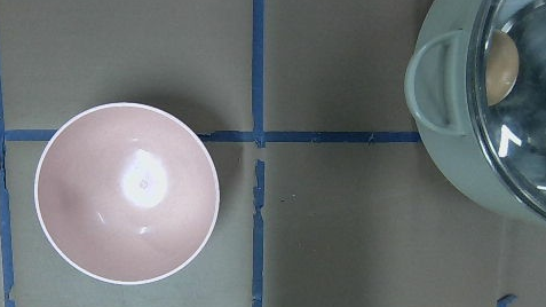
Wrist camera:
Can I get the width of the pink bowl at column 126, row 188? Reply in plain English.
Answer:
Close to 148 millimetres.
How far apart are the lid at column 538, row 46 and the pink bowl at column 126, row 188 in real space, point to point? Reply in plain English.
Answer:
They're about 379 millimetres apart.
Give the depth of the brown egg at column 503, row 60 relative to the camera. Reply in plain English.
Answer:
Around 407 millimetres.
